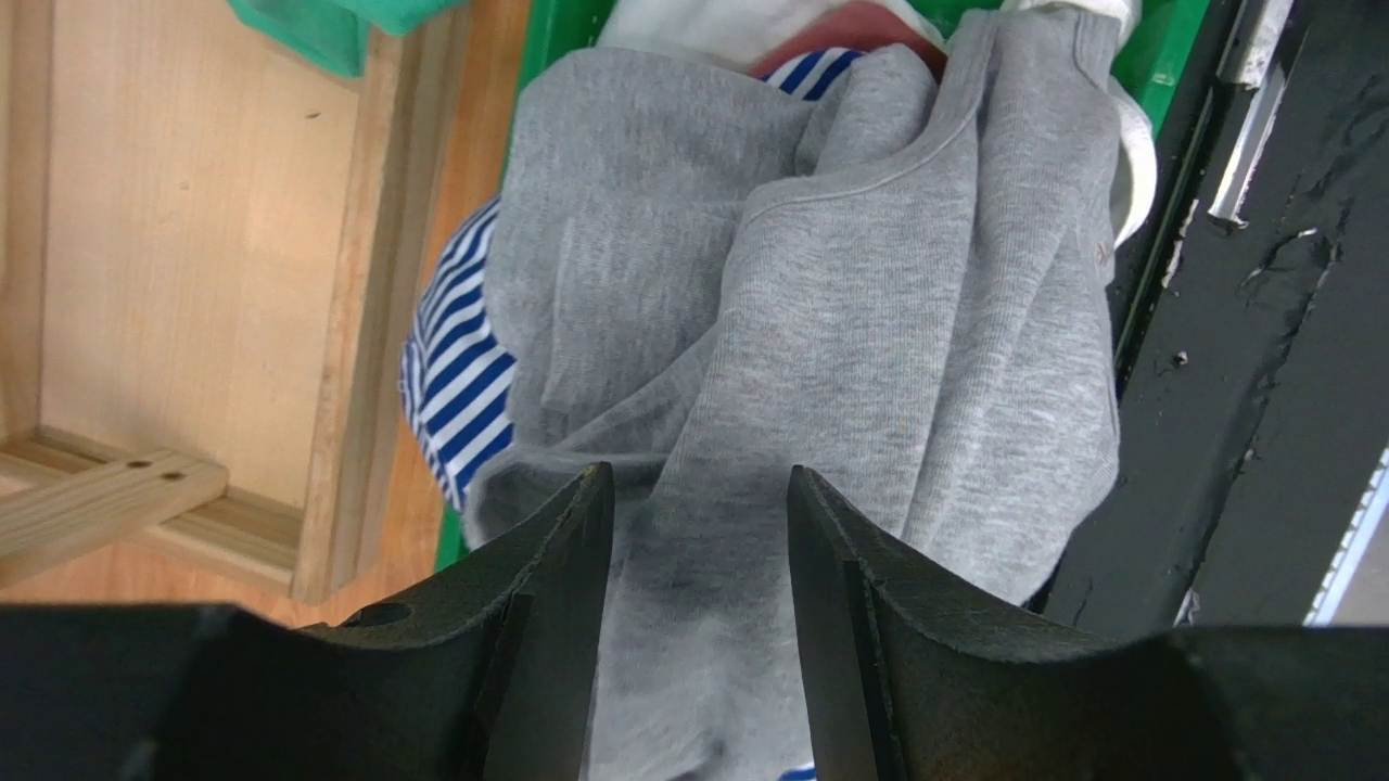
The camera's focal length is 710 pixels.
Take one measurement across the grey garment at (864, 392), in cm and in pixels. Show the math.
True span ~ 15.2 cm
Edge pixels: (510, 386), (1115, 397)
Span in pixels = sqrt((1115 - 510)**2 + (397 - 386)**2) = 605 px
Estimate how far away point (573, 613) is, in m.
0.100
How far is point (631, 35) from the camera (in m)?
0.285
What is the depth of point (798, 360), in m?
0.157
